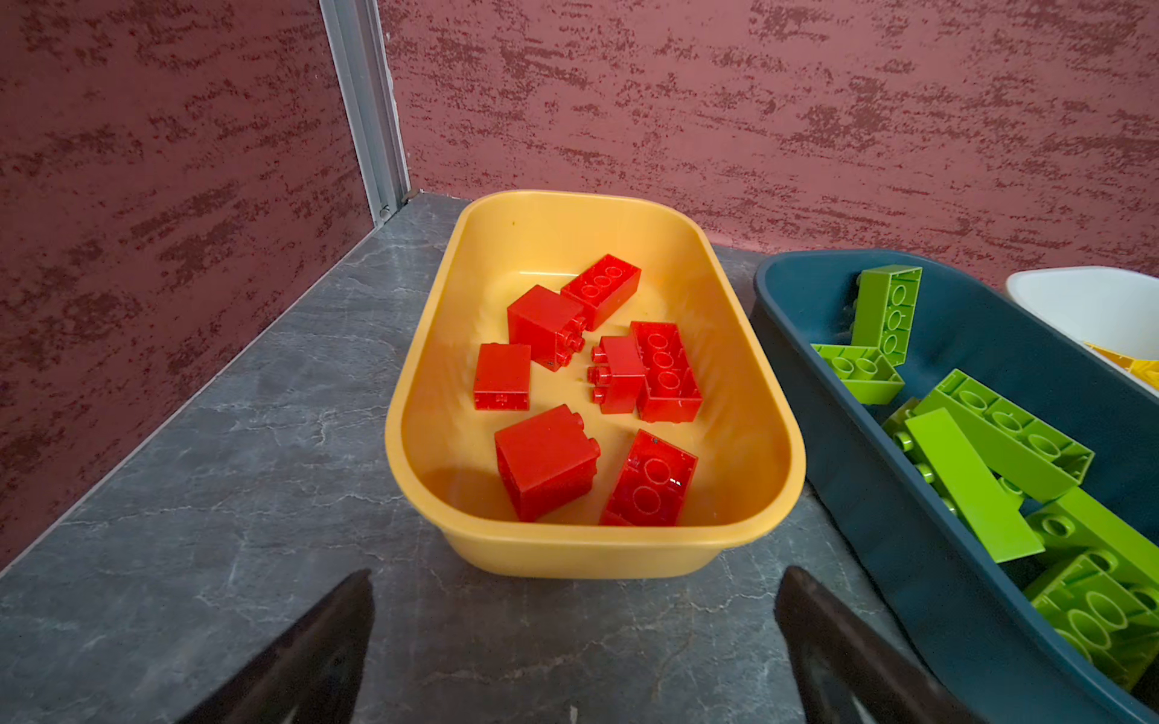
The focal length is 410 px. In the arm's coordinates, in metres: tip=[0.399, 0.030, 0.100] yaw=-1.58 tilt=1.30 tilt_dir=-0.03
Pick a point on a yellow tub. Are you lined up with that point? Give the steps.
Yellow tub: pixel (529, 237)
Spot straight below the gripper: (551, 692)
Offset right in the picture ≈ -0.028 m
Offset up in the picture ≈ 0.258 m
Picture right, in the arm's axes = (cos(yaw), sin(yaw)) = (cos(-1.58), sin(-1.58)) = (-0.009, -1.000)
Picture up, in the arm's axes = (-sin(yaw), cos(yaw)) = (1.000, -0.009)
Move = offset right × picture right + offset up × picture up = -0.028 × (-0.009, -1.000) + 0.258 × (1.000, -0.009) = (0.258, 0.026) m
Target = tip + move = (0.399, 0.030) + (0.258, 0.026) = (0.657, 0.056) m
Length of the move = √(0.258² + 0.026²) = 0.259 m
Lined up (within 0.02 m)? 0.259 ≥ 0.02, so no
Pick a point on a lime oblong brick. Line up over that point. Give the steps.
Lime oblong brick: pixel (931, 441)
Spot straight below the gripper: (551, 692)
Offset right in the picture ≈ 0.181 m
Offset up in the picture ≈ 0.086 m
Picture right, in the arm's axes = (cos(yaw), sin(yaw)) = (cos(-1.58), sin(-1.58)) = (-0.009, -1.000)
Picture up, in the arm's axes = (-sin(yaw), cos(yaw)) = (1.000, -0.009)
Move = offset right × picture right + offset up × picture up = 0.181 × (-0.009, -1.000) + 0.086 × (1.000, -0.009) = (0.084, -0.182) m
Target = tip + move = (0.399, 0.030) + (0.084, -0.182) = (0.483, -0.152) m
Length of the move = √(0.084² + (-0.182)²) = 0.200 m
Lined up before moving (within 0.02 m)? 0.200 ≥ 0.02, so no
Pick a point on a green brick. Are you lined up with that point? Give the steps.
Green brick: pixel (887, 285)
Spot straight below the gripper: (551, 692)
Offset right in the picture ≈ 0.209 m
Offset up in the picture ≈ 0.190 m
Picture right, in the arm's axes = (cos(yaw), sin(yaw)) = (cos(-1.58), sin(-1.58)) = (-0.009, -1.000)
Picture up, in the arm's axes = (-sin(yaw), cos(yaw)) = (1.000, -0.009)
Move = offset right × picture right + offset up × picture up = 0.209 × (-0.009, -1.000) + 0.190 × (1.000, -0.009) = (0.188, -0.211) m
Target = tip + move = (0.399, 0.030) + (0.188, -0.211) = (0.587, -0.181) m
Length of the move = √(0.188² + (-0.211)²) = 0.283 m
Lined up (within 0.02 m)? 0.283 ≥ 0.02, so no
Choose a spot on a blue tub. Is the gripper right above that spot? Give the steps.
Blue tub: pixel (987, 644)
Spot straight below the gripper: (551, 692)
Offset right in the picture ≈ 0.147 m
Offset up in the picture ≈ 0.005 m
Picture right, in the arm's axes = (cos(yaw), sin(yaw)) = (cos(-1.58), sin(-1.58)) = (-0.009, -1.000)
Picture up, in the arm's axes = (-sin(yaw), cos(yaw)) = (1.000, -0.009)
Move = offset right × picture right + offset up × picture up = 0.147 × (-0.009, -1.000) + 0.005 × (1.000, -0.009) = (0.004, -0.147) m
Target = tip + move = (0.399, 0.030) + (0.004, -0.147) = (0.403, -0.117) m
Length of the move = √(0.004² + (-0.147)²) = 0.147 m
Lined up (within 0.02 m)? 0.147 ≥ 0.02, so no
